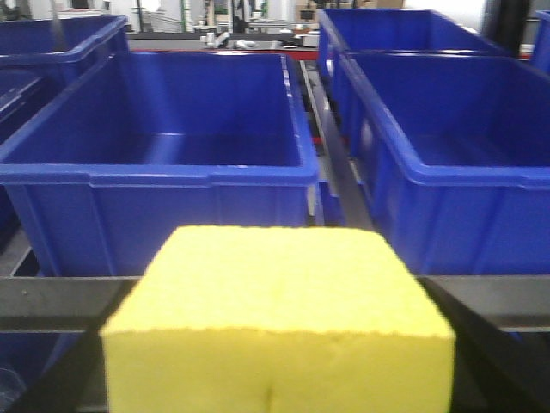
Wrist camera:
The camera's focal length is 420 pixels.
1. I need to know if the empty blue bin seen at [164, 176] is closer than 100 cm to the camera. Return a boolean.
true
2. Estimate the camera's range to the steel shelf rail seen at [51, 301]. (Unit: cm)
The camera is 53.6 cm from the steel shelf rail seen at [51, 301].
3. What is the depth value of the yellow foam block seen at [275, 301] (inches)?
Approximately 3.1 in.
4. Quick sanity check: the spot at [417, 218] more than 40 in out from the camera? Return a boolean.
false
